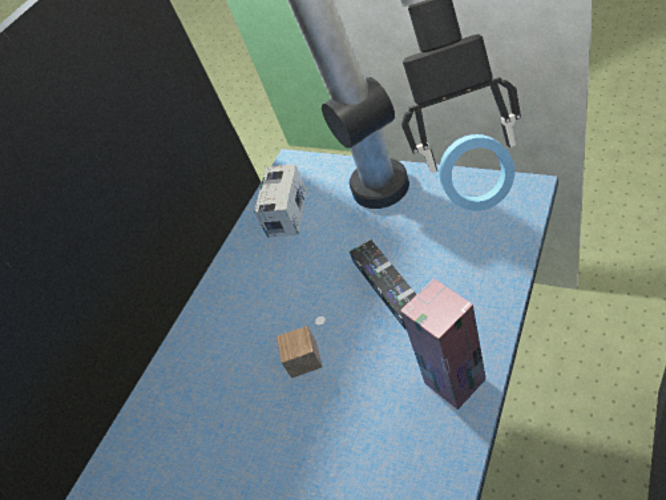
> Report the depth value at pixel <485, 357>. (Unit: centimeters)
99.1
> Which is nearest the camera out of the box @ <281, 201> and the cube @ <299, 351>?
cube
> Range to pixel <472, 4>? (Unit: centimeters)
134.3
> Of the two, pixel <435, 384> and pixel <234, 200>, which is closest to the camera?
pixel <435, 384>
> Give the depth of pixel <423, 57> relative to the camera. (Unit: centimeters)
80.5
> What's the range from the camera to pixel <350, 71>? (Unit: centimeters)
108.1
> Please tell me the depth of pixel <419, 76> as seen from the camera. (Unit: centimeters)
81.3
